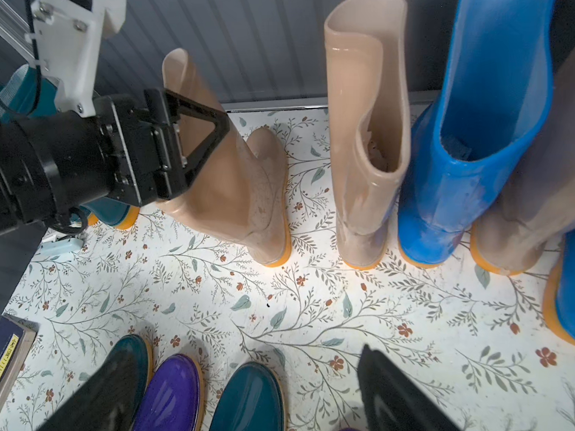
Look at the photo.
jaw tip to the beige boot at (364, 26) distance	230 millimetres.
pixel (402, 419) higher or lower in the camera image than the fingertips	Lower.
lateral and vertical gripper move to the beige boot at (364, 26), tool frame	Right by 84 millimetres and up by 103 millimetres.
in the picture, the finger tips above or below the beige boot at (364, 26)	Below.
